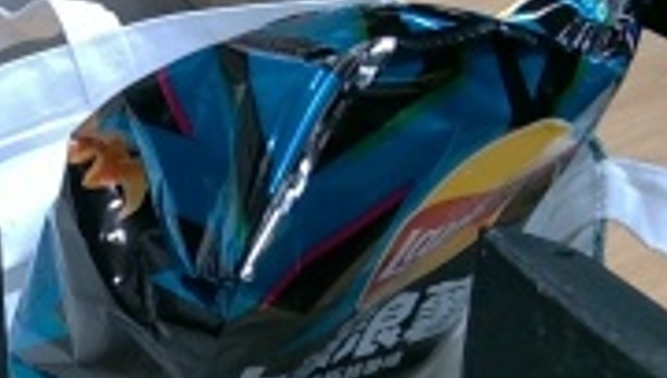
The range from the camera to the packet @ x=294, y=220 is 0.15 m.
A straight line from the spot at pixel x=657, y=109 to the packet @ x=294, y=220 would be 0.44 m long.
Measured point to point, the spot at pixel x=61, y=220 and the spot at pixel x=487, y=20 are 0.11 m apart.
